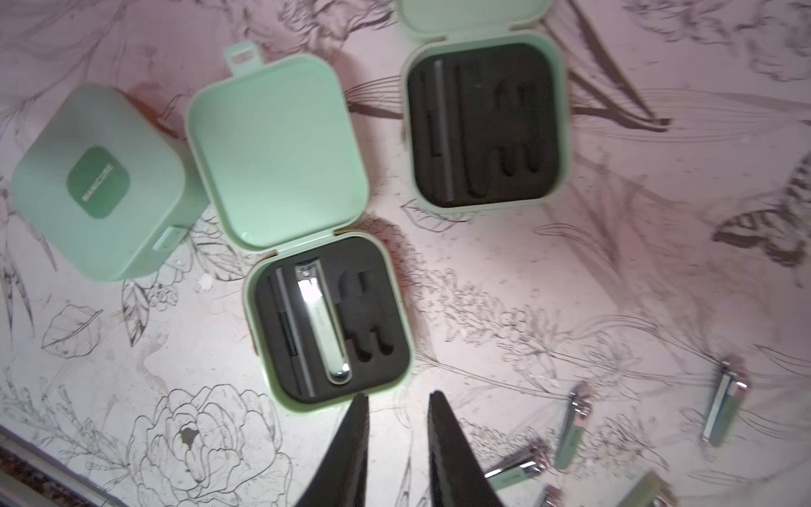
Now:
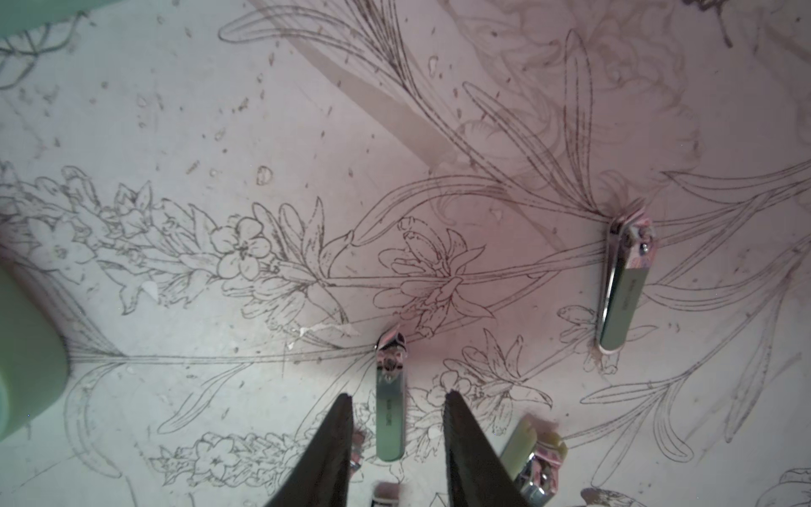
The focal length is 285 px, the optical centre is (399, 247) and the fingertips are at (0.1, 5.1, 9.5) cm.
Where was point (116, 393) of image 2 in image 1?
[426, 381]
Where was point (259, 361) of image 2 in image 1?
[503, 386]
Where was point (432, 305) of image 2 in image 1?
[605, 383]
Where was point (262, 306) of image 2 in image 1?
[514, 357]
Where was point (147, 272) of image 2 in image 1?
[464, 324]
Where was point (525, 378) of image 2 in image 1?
[654, 446]
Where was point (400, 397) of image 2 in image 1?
[574, 433]
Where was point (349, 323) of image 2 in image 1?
[557, 379]
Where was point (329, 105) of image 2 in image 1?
[575, 269]
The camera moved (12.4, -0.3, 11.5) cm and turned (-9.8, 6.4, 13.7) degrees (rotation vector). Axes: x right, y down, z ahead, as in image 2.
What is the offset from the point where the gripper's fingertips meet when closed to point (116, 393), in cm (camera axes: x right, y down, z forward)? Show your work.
Match in image 1: (426, 381)
Lens distortion: small
Without the rotation = (426, 381) rotated by (9.8, -6.4, -13.7) degrees = (417, 319)
Shift in x = 417 − 116 = 301 px
Pixels from centre = 417 − 399 = 18 px
Depth = (focal length × move right − pixels from centre × move ahead) ÷ shift = (285 × 12.4 − 18 × 11.5) ÷ 301 = (3534 − 207) ÷ 301 = 3327 ÷ 301 = 11.1 cm
Right of the camera ≈ -11.1 cm
Down from the camera ≈ 5.3 cm
Offset = (right, down, depth) − fingertips = (-11.1, 5.3, 11.1) − (0.1, 5.1, 9.5) = (-11.2, 0.2, 1.6) cm
Would closing now pinch that exact spot? no
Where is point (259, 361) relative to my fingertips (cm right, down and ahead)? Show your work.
Match in image 1: (503, 386)
Lens distortion: small
Without the rotation = (503, 386) rotated by (9.8, -6.4, -13.7) degrees = (485, 305)
Shift in x = 485 − 259 = 226 px
Pixels from centre = 485 − 399 = 86 px
Depth = (focal length × move right − pixels from centre × move ahead) ÷ shift = (285 × 12.4 − 86 × 11.5) ÷ 226 = (3534 − 989) ÷ 226 = 2545 ÷ 226 = 11.3 cm
Right of the camera ≈ -5.5 cm
Down from the camera ≈ 4.2 cm
Offset = (right, down, depth) − fingertips = (-5.5, 4.2, 11.3) − (0.1, 5.1, 9.5) = (-5.6, -0.9, 1.8) cm
Would closing now pinch that exact spot? no
